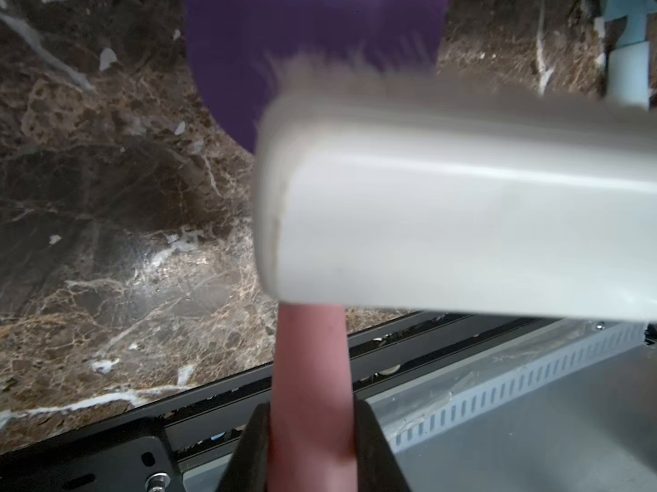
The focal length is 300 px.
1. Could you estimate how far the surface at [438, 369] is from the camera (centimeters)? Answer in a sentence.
The surface at [438, 369] lies at roughly 25.5 cm from the camera.
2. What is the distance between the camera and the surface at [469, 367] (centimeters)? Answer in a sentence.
In this image, the depth of the surface at [469, 367] is roughly 26.7 cm.
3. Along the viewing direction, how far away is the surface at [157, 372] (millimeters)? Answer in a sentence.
Looking through the camera, the surface at [157, 372] is about 166 mm away.
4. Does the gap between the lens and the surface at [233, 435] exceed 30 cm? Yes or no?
No.
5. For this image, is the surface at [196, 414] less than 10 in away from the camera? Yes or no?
Yes.
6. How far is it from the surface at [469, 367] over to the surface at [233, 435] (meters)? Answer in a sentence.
The surface at [469, 367] and the surface at [233, 435] sit about 0.193 m from each other.
